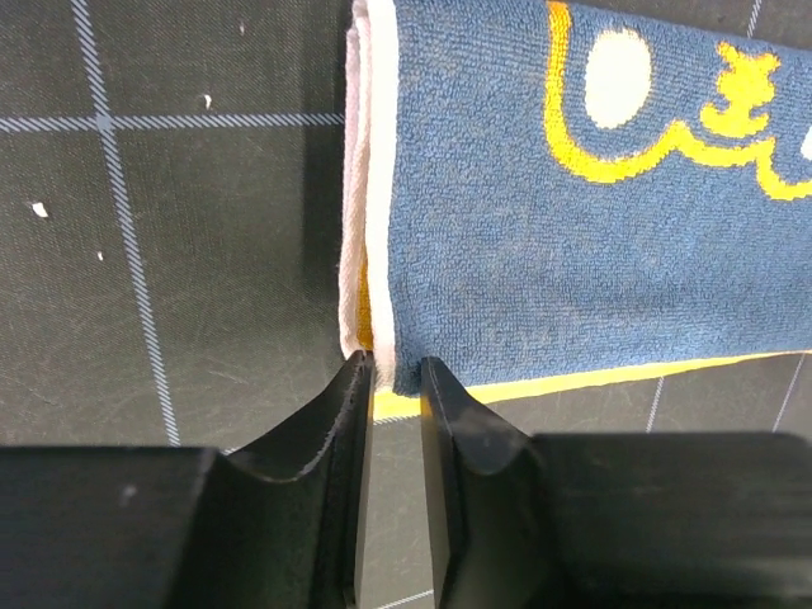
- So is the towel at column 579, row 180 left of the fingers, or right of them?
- Right
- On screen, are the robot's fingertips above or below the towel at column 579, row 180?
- Below
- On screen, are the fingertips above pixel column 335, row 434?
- Yes
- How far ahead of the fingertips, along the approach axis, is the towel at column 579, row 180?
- 0.049 m
